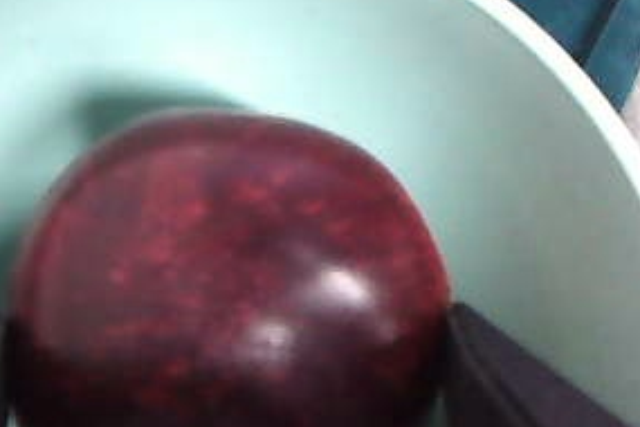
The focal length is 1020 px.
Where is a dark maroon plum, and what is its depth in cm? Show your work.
Location: (230, 282)
Edge pixels: (14, 319), (440, 342)
Apparent size = √((440 − 14)² + (342 − 319)²) = 427 px
True size ≈ 4.8 cm
Depth = focal length × true size / apparent size = 1020 × 4.8 / 427 = 11.5 cm
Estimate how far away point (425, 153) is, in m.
0.159
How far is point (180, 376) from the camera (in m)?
0.106
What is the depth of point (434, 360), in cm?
11.6
